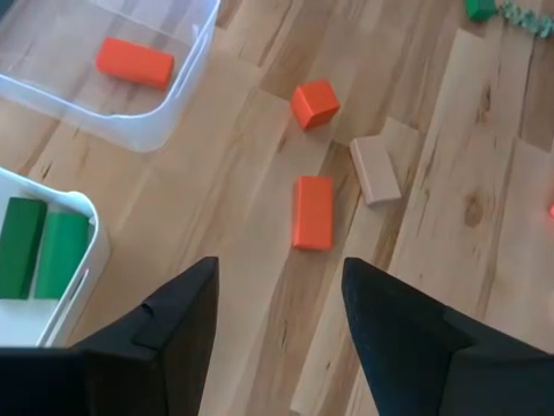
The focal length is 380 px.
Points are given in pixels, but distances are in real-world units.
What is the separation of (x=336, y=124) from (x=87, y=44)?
0.779 ft

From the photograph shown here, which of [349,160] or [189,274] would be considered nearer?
[189,274]

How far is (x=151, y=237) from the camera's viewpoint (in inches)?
11.61

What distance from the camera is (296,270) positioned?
12.32 inches

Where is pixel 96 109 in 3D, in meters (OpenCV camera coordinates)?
(-0.155, -0.084, 0.310)

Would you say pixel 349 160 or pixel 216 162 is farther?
pixel 349 160

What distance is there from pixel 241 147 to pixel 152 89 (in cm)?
9.4

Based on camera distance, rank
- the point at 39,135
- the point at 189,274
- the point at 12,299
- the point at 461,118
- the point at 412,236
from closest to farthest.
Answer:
the point at 189,274
the point at 12,299
the point at 39,135
the point at 412,236
the point at 461,118

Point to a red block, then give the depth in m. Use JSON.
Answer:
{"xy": [136, 61], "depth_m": 0.309}

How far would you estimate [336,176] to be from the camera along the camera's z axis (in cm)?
34.3

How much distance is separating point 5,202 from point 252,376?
233 mm

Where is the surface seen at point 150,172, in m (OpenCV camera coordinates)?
(-0.106, -0.029, 0.308)

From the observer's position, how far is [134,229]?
294 millimetres

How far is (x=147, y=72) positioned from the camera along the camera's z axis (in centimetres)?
31.0

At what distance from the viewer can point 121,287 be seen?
0.28 m

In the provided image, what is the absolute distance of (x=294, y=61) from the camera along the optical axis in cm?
36.5

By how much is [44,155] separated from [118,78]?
92mm

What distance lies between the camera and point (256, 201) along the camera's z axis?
321 mm
